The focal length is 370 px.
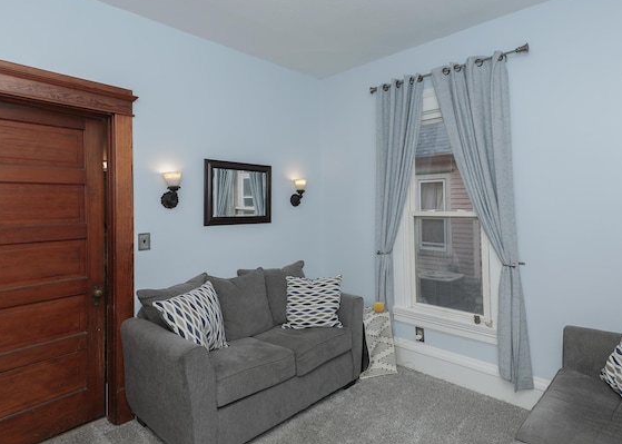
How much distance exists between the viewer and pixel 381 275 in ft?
11.5

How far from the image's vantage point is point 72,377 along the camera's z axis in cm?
252

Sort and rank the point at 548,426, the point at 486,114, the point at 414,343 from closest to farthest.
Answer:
the point at 548,426 < the point at 486,114 < the point at 414,343

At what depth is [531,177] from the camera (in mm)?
2673

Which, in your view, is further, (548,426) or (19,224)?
(19,224)

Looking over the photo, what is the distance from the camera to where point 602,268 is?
2383mm

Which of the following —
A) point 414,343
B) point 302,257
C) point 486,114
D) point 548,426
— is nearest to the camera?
point 548,426

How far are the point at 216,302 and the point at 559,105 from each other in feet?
9.06

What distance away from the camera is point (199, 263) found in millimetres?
3100

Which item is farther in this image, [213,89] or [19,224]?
[213,89]

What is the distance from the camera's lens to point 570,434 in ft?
5.28

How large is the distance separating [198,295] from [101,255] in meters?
0.76

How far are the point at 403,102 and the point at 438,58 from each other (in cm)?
44

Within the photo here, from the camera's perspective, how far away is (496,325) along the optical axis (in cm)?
283

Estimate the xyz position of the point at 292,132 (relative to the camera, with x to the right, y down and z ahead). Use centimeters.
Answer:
(-19, -92, 386)

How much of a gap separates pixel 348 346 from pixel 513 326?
1.23 m

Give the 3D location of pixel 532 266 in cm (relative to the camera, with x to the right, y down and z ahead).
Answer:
(161, 33, 268)

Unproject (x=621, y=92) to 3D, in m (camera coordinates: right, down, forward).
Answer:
(1.95, -0.81, 2.31)

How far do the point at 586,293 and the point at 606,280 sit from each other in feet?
0.46

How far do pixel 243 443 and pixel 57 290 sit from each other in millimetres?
1548

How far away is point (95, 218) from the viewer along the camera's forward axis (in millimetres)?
2624

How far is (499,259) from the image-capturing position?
2790 mm

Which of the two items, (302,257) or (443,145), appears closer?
(443,145)
